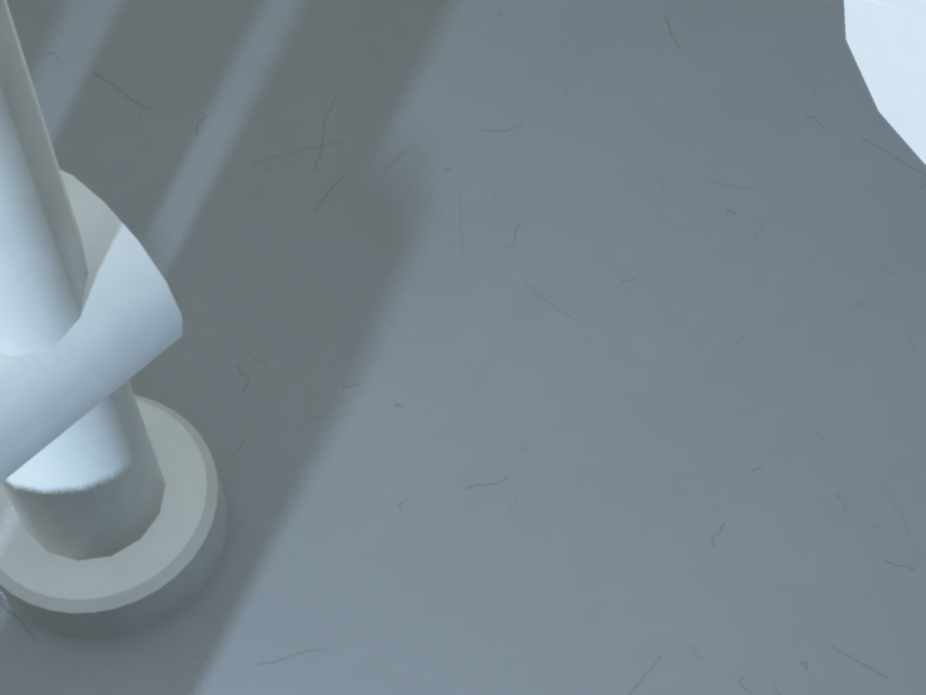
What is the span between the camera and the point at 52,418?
611 mm

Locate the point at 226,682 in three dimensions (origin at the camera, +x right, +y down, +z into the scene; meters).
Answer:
(-0.096, 0.136, 0.731)

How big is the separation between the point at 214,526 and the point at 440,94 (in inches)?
10.53

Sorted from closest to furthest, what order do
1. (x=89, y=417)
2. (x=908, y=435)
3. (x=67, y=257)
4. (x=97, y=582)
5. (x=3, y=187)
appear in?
(x=3, y=187)
(x=67, y=257)
(x=89, y=417)
(x=97, y=582)
(x=908, y=435)

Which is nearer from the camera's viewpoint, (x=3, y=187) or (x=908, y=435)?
(x=3, y=187)

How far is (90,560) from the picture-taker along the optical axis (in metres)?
0.723

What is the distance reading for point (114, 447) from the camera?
2.205ft

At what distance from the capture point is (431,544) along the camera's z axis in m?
0.762

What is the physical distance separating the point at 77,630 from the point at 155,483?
0.069 metres

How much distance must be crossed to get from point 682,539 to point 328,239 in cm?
22.3

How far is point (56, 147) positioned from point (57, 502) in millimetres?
260

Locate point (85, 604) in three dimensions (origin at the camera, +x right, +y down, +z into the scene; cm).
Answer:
(-15.0, 10.2, 71.5)

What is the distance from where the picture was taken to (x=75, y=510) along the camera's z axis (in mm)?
689

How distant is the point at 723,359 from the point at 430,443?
13.7 centimetres

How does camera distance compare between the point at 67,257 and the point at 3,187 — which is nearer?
the point at 3,187

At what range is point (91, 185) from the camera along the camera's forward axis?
2.854 feet

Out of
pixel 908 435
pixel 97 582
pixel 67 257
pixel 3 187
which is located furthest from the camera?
pixel 908 435

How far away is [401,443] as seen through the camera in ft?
2.586

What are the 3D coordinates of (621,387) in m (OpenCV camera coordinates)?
(0.071, 0.018, 0.800)

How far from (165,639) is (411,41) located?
339 mm

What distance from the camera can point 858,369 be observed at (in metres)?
0.801

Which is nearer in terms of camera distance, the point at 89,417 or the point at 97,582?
the point at 89,417

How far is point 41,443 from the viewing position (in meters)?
0.619
